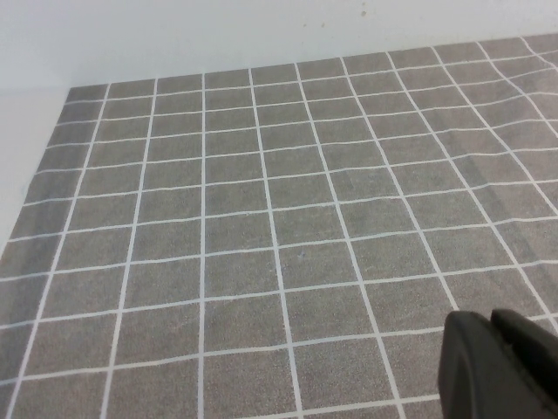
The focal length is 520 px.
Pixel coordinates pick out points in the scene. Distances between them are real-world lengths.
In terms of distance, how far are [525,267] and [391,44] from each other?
357 millimetres

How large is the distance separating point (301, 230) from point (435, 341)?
12.4 centimetres

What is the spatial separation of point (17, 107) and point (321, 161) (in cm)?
33.5

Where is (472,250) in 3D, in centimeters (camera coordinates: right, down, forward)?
(13.2, 2.2, 35.5)

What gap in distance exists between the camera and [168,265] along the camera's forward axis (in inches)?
14.18

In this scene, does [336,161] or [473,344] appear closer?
[473,344]

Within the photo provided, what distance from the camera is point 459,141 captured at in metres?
0.459

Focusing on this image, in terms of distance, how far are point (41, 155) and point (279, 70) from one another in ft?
0.880

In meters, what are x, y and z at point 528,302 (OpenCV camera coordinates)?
(0.151, 0.051, 0.318)

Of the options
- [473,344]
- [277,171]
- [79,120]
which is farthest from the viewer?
[79,120]

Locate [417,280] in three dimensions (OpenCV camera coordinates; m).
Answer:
(0.090, 0.040, 0.336)

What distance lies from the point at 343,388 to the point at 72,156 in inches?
12.93

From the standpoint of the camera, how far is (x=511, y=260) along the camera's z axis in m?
0.345

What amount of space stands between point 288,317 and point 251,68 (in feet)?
1.203

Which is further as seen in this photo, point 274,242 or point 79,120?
point 79,120

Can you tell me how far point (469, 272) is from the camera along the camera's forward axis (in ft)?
1.112

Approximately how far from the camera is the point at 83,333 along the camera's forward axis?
319 mm

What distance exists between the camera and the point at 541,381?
0.085 metres

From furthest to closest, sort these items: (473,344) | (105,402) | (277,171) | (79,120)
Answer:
(79,120), (277,171), (105,402), (473,344)

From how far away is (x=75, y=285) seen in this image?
1.150 feet

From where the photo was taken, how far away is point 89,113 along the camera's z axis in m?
0.540

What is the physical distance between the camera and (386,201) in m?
0.401

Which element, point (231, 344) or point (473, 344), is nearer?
point (473, 344)
